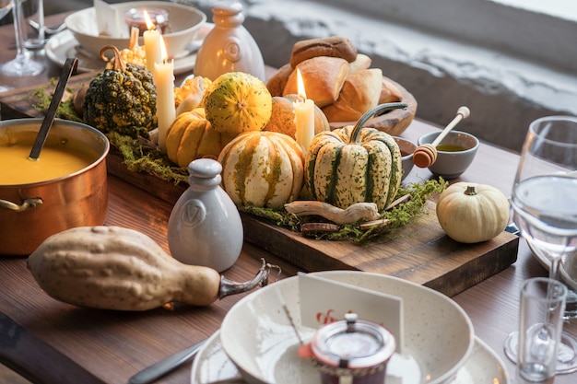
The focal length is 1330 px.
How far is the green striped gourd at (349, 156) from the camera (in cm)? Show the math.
Edge pixels: (379, 104), (379, 211)
Real size ≈ 12.1 cm
Size in the image = 211 − 104 = 107 px
Distance from the camera = focal length × real size ÷ size in the image = 1330 × 12.1 ÷ 107 = 150.4 cm
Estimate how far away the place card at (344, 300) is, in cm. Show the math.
Edge pixels: (299, 298), (403, 326)
Real size ≈ 10.1 cm
Size in the image = √((403 − 299)² + (326 − 298)²) = 108 px
Distance from the camera = focal length × real size ÷ size in the image = 1330 × 10.1 ÷ 108 = 124.4 cm
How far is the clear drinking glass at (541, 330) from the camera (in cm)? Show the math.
Edge pixels: (544, 277), (533, 382)
Real size ≈ 9.8 cm
Size in the image = √((544 − 533)² + (382 − 277)²) = 106 px
Distance from the camera = focal length × real size ÷ size in the image = 1330 × 9.8 ÷ 106 = 123.0 cm
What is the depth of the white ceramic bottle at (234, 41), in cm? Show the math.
Edge pixels: (214, 5), (214, 80)
Real size ≈ 10.7 cm
Size in the image = 80 − 5 = 75 px
Distance from the camera = focal length × real size ÷ size in the image = 1330 × 10.7 ÷ 75 = 189.7 cm
